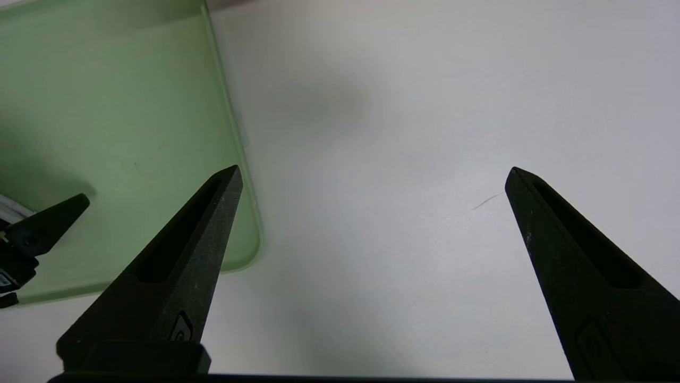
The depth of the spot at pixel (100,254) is 0.343 m.
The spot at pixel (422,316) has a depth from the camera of 0.326 m.
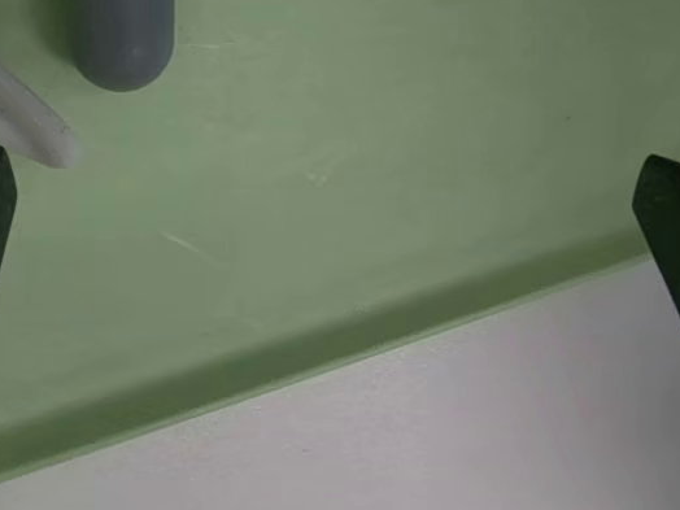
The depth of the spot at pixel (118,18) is 0.170 m.
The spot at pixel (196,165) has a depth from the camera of 0.209 m.
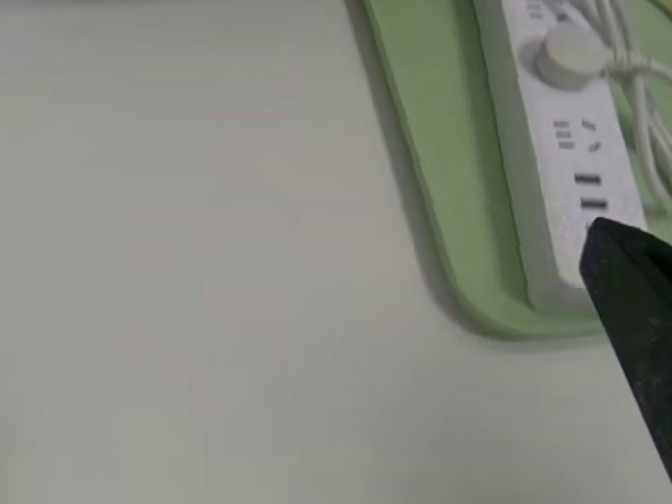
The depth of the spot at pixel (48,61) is 0.420 m.
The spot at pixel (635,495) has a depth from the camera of 0.380 m.
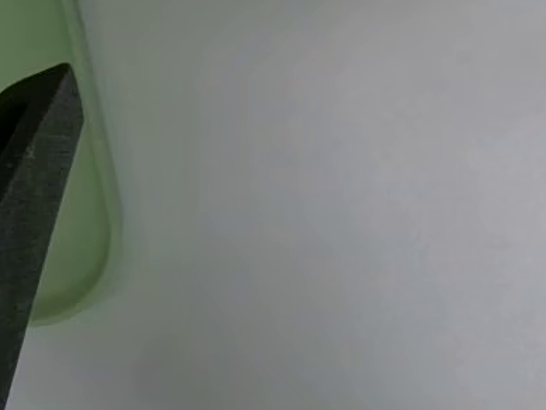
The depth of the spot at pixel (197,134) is 0.319 m.
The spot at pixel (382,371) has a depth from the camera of 0.330 m.
